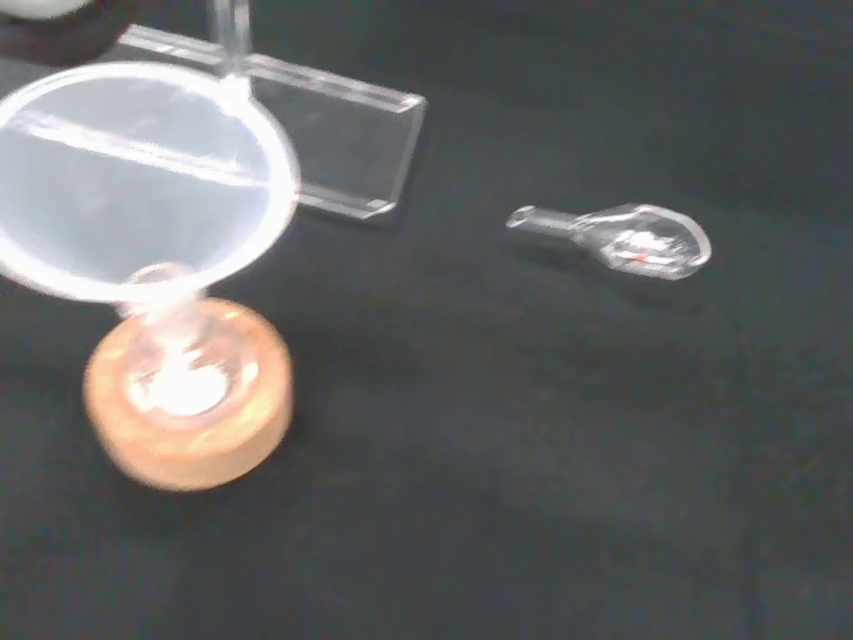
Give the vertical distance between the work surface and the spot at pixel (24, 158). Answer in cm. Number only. 14.4
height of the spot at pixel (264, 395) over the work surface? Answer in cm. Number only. 3.0
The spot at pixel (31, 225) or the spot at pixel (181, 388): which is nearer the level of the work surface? spot at pixel (181, 388)
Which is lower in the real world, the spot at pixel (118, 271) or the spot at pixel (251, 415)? spot at pixel (251, 415)
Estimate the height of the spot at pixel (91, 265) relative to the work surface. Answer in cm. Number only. 12.5
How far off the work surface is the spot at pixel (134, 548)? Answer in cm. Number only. 0.0
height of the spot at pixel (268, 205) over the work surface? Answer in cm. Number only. 14.7
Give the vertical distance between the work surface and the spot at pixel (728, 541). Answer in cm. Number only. 0.0
